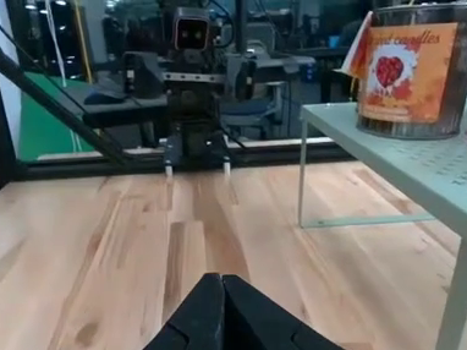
Prompt: How wide must the gripper open to fit around the orange label at (400, 93)? (Unit: centimetres) Roughly is fine.
Response: About 5 centimeters.

Prompt: Camera distance of the orange label at (400, 93)? (Unit: centimetres) Roughly is fine.
Response: About 28 centimeters.

